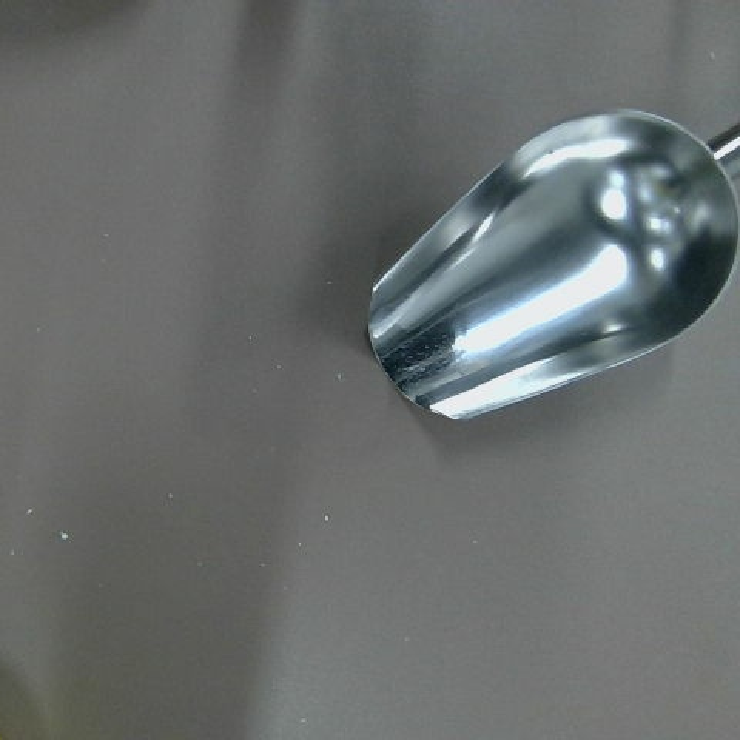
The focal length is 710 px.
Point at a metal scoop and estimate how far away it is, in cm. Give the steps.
Position in the image: (591, 247)
Endpoints: (533, 139), (620, 362)
Apparent size = sqrt((620 - 533)^2 + (362 - 139)^2) = 239 px
Physical size: about 9.5 cm
Depth = focal length * physical size / apparent size = 710 * 9.5 / 239 = 28.2 cm
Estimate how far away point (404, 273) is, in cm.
30.0
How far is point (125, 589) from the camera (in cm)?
31.5
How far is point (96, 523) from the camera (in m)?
0.32
